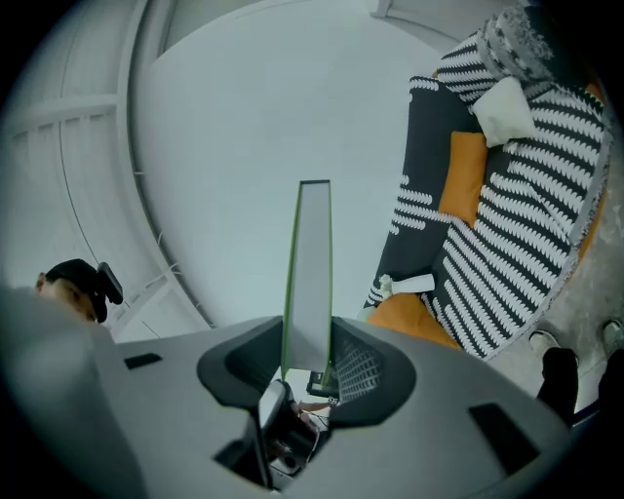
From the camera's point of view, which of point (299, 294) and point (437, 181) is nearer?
point (299, 294)

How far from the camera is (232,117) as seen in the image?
606mm

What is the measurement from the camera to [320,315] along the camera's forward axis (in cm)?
10.3

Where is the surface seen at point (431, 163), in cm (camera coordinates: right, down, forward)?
(52.2, -36.4, 50.0)

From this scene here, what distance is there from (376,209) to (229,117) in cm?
98.0

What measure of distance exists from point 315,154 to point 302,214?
68.9 cm

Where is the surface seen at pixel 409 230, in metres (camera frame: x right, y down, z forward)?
(0.504, -0.077, 0.690)

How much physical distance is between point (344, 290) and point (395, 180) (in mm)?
821

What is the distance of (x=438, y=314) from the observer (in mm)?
572

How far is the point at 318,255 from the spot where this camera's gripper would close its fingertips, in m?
0.047

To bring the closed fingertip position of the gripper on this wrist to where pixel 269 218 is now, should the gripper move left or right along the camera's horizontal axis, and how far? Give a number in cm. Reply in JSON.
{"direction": "left", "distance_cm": 26.8}

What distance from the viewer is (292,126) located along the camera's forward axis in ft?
2.004

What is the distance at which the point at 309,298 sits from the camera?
0.352 ft

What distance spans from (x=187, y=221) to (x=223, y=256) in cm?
44.8

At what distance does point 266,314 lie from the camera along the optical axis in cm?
143.7

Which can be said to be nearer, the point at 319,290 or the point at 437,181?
the point at 319,290

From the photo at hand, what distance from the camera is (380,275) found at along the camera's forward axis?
905 millimetres

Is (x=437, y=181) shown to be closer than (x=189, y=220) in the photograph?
Yes

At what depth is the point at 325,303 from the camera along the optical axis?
106mm

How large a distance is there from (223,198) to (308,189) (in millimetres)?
980

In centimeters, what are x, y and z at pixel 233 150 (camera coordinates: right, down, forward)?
(-46.4, -54.9, 70.7)

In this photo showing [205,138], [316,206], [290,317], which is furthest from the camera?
[205,138]

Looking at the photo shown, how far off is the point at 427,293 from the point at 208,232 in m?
1.598

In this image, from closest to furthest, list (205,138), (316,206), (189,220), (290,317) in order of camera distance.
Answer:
1. (290,317)
2. (316,206)
3. (205,138)
4. (189,220)

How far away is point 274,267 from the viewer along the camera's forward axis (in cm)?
108.8

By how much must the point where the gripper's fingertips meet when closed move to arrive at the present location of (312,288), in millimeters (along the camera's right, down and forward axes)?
(6, -20, 3)

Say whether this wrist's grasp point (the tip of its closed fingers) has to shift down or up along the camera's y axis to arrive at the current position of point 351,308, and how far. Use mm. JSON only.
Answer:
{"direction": "down", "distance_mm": 486}
